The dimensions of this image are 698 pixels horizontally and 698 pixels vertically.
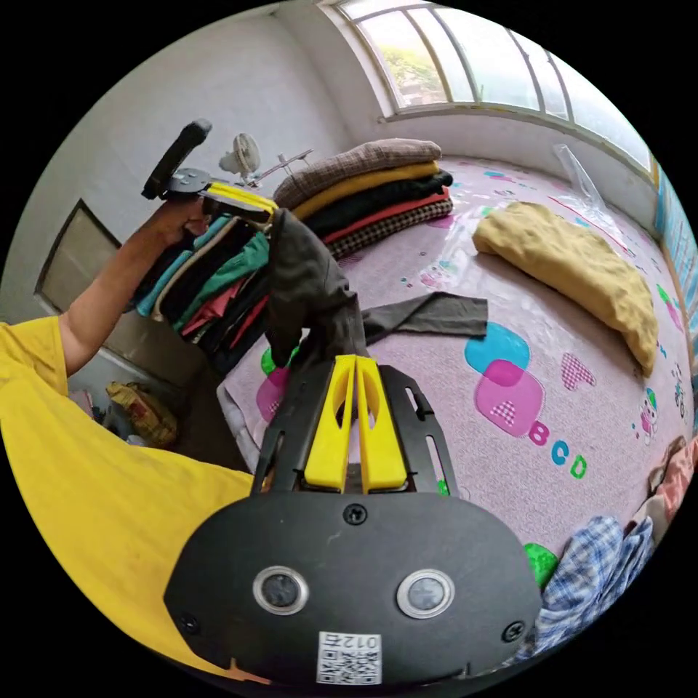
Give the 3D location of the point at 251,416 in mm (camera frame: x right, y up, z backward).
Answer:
(-283, -174, -537)

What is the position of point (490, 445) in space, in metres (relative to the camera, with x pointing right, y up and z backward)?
(0.276, -0.176, -0.325)

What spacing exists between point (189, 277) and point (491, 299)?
0.916 m

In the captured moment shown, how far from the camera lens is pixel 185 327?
565 millimetres

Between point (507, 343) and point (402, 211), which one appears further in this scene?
point (402, 211)

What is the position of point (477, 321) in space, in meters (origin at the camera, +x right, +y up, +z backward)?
(0.319, 0.085, -0.451)

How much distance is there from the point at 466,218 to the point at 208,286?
1.039 meters

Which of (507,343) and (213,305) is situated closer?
(507,343)

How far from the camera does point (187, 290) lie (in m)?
0.522

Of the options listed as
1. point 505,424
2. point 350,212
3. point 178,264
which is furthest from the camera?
point 350,212

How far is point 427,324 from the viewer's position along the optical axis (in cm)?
49.6

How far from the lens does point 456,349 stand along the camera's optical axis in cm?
44.7

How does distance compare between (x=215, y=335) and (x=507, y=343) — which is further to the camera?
(x=215, y=335)

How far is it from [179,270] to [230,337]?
31.0cm

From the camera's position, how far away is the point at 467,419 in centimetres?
36.8

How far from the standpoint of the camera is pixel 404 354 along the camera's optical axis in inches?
19.24

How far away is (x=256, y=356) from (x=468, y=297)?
0.684 m

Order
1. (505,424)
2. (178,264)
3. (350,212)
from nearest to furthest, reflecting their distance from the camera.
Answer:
(505,424), (178,264), (350,212)

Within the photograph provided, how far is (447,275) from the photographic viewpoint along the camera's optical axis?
0.566m

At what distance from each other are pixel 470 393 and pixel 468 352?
0.325 feet

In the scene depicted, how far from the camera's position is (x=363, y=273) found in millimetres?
686

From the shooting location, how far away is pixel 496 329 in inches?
17.04

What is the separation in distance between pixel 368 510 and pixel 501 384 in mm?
459
